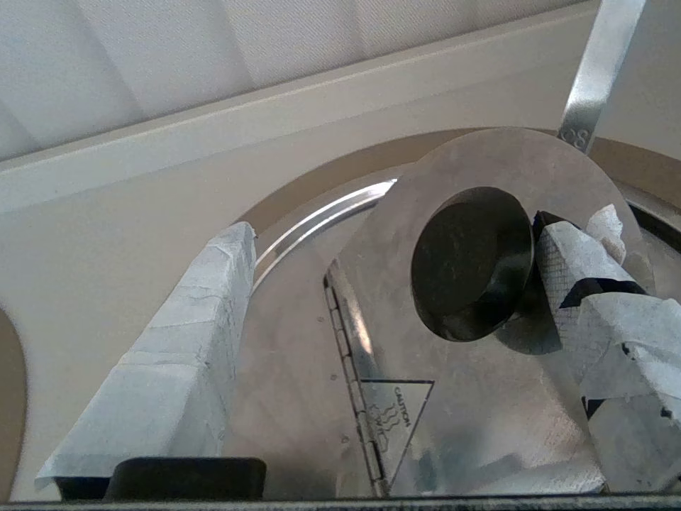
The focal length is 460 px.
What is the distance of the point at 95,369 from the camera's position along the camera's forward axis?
0.220 m

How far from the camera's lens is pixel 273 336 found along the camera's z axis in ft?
0.670

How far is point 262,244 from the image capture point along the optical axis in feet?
0.759

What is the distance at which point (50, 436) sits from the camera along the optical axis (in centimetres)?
19.9
